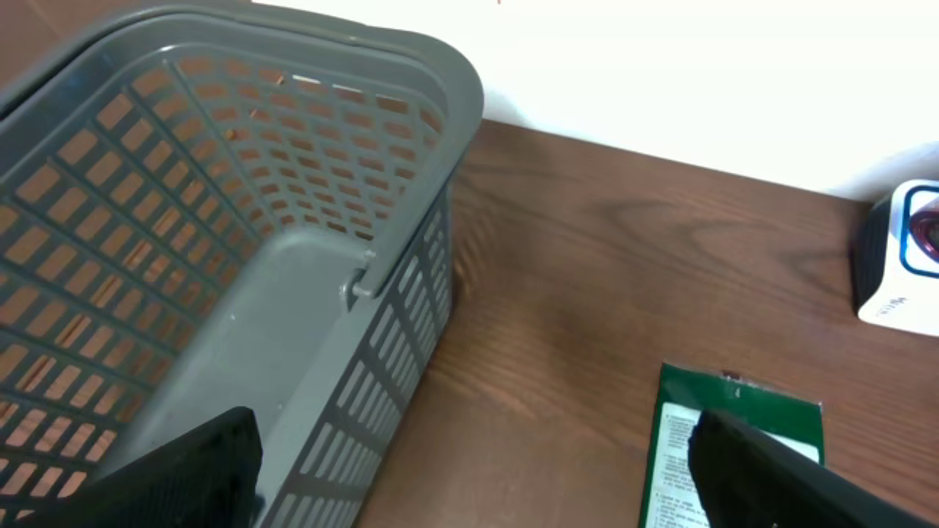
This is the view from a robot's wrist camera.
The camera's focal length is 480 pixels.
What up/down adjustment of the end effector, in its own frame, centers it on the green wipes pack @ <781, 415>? 23.7 cm down
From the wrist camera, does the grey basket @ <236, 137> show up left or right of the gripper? left
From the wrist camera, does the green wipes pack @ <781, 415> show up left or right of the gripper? right
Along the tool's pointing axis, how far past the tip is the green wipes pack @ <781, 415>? ~25.1 cm
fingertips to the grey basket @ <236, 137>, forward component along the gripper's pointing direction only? ~37.6 cm
